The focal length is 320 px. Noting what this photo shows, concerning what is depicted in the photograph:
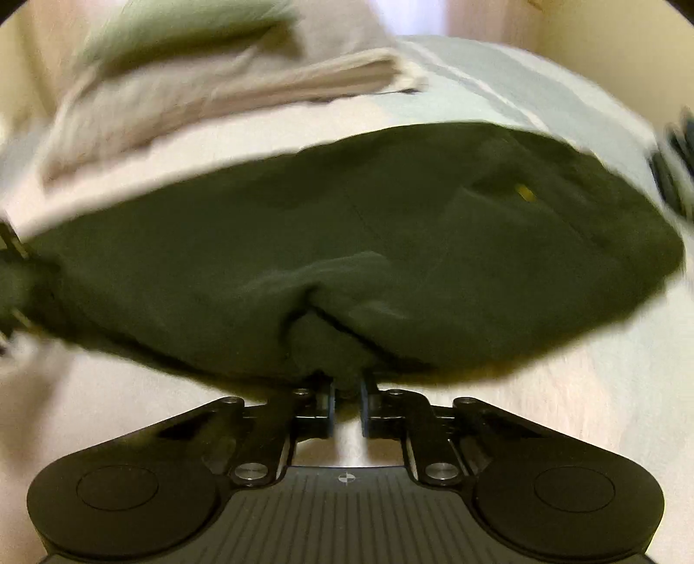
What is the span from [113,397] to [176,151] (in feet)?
1.240

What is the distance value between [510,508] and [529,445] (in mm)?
22

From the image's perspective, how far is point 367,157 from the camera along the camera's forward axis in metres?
0.234

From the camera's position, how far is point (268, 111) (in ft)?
1.524

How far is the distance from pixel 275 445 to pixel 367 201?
18.4 centimetres

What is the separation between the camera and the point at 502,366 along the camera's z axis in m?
0.171

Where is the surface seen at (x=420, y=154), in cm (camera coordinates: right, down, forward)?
(6.3, -11.5, 23.1)

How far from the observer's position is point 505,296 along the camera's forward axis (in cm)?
17.1

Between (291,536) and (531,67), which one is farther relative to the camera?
(531,67)

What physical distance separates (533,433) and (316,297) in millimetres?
122

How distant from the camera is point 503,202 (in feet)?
0.673

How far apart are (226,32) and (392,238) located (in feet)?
1.543

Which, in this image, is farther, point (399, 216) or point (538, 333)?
point (399, 216)

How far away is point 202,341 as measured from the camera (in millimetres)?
168

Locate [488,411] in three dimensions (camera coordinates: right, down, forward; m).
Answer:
(0.042, 0.030, 0.083)

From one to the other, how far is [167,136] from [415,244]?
1.547ft

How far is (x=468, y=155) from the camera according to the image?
0.231 metres

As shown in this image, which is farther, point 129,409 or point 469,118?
point 469,118

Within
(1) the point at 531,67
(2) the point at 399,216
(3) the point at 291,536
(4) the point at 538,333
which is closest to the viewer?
(3) the point at 291,536

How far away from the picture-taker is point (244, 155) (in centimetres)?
37.8

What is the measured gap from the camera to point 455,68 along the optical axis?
606 mm

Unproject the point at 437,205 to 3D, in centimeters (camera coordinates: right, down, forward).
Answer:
(6.7, -6.6, 20.9)

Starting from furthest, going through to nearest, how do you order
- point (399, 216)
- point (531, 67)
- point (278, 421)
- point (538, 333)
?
point (531, 67) > point (399, 216) > point (538, 333) > point (278, 421)
